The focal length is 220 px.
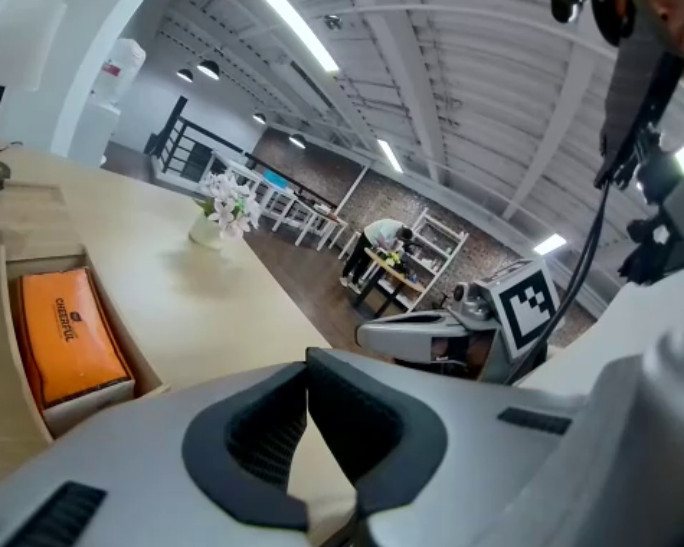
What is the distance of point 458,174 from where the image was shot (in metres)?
3.508

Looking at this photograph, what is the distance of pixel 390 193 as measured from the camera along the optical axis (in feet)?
15.121

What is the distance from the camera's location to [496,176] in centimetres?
311.9

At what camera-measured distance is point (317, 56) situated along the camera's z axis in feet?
5.331

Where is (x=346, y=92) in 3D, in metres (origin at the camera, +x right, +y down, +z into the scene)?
(0.188, -3.222, 3.145)

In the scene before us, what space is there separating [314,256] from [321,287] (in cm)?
109.6

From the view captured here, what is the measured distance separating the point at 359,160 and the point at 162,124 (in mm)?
4556

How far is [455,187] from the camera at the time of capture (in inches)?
173.53

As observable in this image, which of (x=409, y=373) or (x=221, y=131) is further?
(x=221, y=131)

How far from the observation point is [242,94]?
374.4cm

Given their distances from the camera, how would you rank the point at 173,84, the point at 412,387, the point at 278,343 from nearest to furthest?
1. the point at 412,387
2. the point at 278,343
3. the point at 173,84

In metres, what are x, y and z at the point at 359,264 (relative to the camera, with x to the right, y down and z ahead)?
(0.279, -0.148, 3.503)

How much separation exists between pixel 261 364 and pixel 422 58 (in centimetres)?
295.1

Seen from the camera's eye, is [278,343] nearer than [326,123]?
Yes

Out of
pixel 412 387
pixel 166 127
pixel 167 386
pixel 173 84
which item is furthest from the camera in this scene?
pixel 173 84

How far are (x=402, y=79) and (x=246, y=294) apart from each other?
109.29 inches

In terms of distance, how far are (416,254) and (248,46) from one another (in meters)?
5.349

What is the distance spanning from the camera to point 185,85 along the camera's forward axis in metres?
2.882

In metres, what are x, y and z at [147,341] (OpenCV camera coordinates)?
(-0.263, 0.105, 0.228)

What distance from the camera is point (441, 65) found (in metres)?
1.674

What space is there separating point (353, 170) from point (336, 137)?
0.983 meters

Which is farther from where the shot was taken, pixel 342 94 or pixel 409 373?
pixel 342 94

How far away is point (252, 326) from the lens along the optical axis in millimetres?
414
